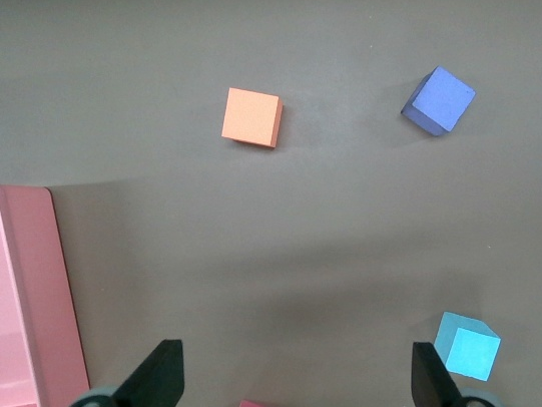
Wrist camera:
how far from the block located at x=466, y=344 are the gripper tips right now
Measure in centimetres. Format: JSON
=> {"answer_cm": 40.9}
